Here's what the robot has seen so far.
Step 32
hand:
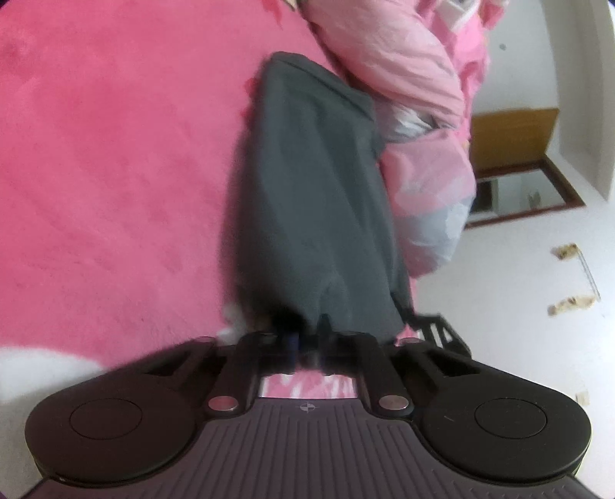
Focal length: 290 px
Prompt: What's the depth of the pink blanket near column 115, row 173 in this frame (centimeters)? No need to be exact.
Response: It's roughly 7 centimetres from the lens.

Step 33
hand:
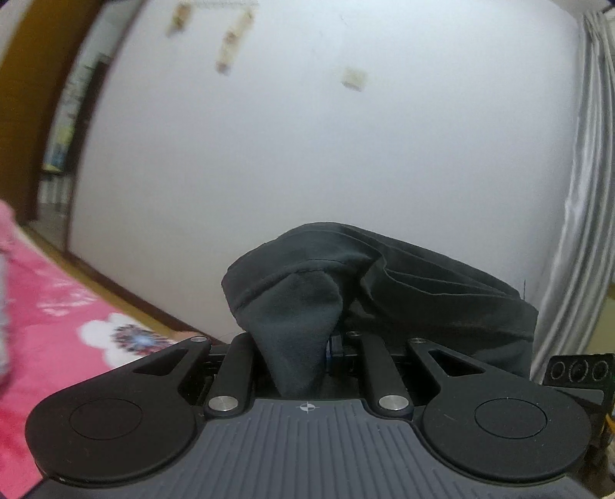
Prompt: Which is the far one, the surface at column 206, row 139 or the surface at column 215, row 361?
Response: The surface at column 206, row 139.

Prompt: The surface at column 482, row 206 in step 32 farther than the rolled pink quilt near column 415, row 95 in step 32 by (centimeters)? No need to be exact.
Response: Approximately 205 centimetres.

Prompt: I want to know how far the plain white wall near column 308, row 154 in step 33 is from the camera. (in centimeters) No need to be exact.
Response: Approximately 117 centimetres.

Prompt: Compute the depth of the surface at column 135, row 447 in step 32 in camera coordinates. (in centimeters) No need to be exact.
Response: I'd estimate 4 centimetres.

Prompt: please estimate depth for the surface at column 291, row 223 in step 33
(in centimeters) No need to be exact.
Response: Roughly 122 centimetres.

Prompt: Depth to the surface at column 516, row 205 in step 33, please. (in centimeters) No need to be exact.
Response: 106 centimetres from the camera.

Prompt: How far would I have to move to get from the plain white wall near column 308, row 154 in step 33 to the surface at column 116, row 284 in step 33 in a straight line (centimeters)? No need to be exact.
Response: Roughly 135 centimetres in a straight line.

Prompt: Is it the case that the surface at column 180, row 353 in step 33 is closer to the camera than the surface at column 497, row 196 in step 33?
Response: Yep

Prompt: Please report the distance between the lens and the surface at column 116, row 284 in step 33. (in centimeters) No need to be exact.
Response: Its depth is about 141 centimetres.

